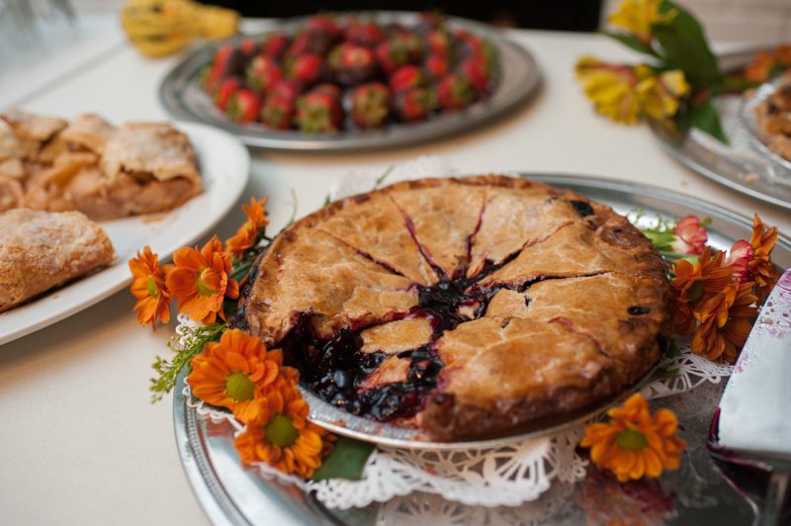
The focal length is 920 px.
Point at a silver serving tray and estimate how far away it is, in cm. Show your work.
Pixel: (391, 135)
Edge pixels: (165, 109), (539, 85)
Size in pixels = sqrt((539 - 165)^2 + (109 - 85)^2) = 375 px
Actual size: about 35.6 cm
Distance = focal length * actual size / size in pixels = 920 * 35.6 / 375 = 87.3 cm
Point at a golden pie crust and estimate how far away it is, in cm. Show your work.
Pixel: (503, 314)
Edge pixels: (242, 297), (669, 308)
Size in pixels = sqrt((669 - 242)^2 + (308 - 297)^2) = 427 px
Actual size: about 25.1 cm
Distance = focal length * actual size / size in pixels = 920 * 25.1 / 427 = 54.1 cm
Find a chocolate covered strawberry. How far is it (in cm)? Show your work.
Pixel: (352, 63)
Edge pixels: (328, 58), (376, 68)
Size in pixels = sqrt((376 - 328)^2 + (68 - 58)^2) = 49 px
Actual size: about 4.6 cm
Distance = focal length * actual size / size in pixels = 920 * 4.6 / 49 = 86.4 cm
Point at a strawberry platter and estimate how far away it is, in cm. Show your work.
Pixel: (352, 80)
Edge pixels: (159, 92), (539, 71)
Size in pixels = sqrt((539 - 159)^2 + (92 - 71)^2) = 381 px
Actual size: about 36.7 cm
Distance = focal length * actual size / size in pixels = 920 * 36.7 / 381 = 88.6 cm
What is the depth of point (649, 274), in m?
0.533
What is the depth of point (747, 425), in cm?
47.9
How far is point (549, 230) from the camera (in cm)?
58.0
